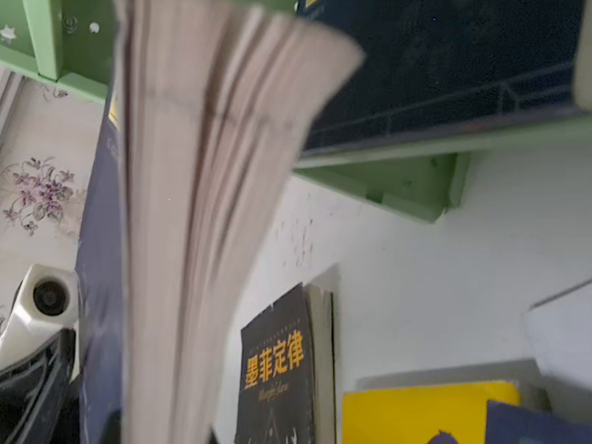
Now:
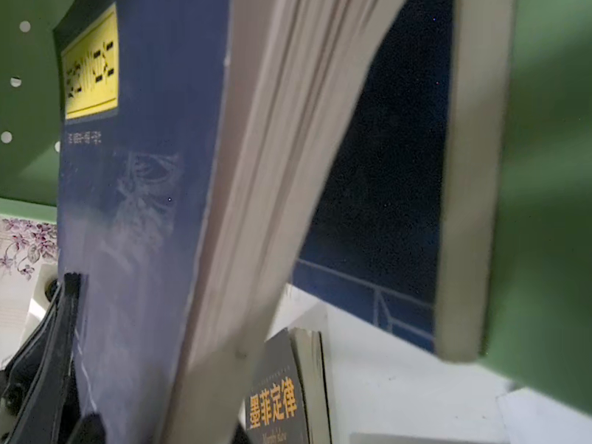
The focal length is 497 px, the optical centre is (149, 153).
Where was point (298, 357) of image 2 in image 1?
[310, 311]
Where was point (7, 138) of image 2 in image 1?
[94, 28]
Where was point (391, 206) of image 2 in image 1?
[520, 17]
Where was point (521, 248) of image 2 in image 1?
out of view
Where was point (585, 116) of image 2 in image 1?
out of view
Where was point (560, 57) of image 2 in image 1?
out of view
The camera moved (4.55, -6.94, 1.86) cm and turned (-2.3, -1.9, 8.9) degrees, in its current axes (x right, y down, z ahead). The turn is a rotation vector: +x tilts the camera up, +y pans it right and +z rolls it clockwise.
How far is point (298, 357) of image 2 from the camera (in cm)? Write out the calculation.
Same point in image 1: (310, 311)
Lens distortion: small, but non-square pixels can throw off triangulation
Estimated depth ≈ 39.8 cm
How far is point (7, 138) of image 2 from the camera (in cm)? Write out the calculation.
Same point in image 1: (94, 28)
Lens distortion: small, but non-square pixels can throw off triangulation
Estimated depth ≈ 28.0 cm
